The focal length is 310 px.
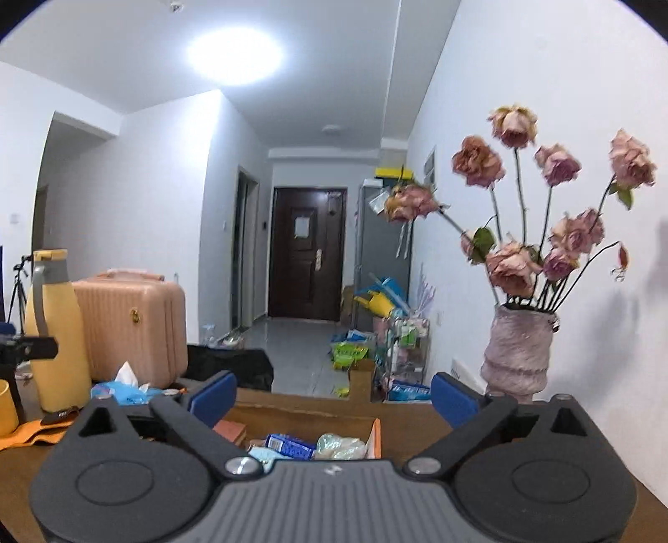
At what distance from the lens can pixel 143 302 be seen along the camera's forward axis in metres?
0.505

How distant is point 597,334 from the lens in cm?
46.2

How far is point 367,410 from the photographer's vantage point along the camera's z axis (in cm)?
59.8

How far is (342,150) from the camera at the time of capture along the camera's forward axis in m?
4.256

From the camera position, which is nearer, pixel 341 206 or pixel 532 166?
pixel 532 166

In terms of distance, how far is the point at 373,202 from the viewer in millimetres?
2883

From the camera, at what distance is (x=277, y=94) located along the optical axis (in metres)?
2.600

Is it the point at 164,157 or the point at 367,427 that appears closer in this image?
the point at 367,427

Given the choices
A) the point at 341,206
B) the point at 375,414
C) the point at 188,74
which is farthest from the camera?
the point at 341,206

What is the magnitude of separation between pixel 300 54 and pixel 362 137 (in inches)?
77.45

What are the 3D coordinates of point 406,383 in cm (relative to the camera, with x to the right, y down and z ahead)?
(47.8, 54.1, 199.0)

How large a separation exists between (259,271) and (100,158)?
2782 millimetres

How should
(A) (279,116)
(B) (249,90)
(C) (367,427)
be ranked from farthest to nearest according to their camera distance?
(A) (279,116) > (B) (249,90) > (C) (367,427)

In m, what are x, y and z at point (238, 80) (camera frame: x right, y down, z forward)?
(-0.908, -2.080, 2.278)

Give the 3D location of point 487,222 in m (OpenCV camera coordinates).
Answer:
(0.612, -0.317, 1.112)

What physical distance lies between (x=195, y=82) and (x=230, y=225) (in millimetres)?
1656

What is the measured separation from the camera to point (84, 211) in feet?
8.651

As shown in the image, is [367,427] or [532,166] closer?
[367,427]

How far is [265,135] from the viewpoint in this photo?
3770 millimetres

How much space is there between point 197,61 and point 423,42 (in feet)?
5.976

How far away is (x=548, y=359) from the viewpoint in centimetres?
44.9

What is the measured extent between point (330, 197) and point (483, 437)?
4814 millimetres

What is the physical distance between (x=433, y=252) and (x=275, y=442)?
1.913 metres
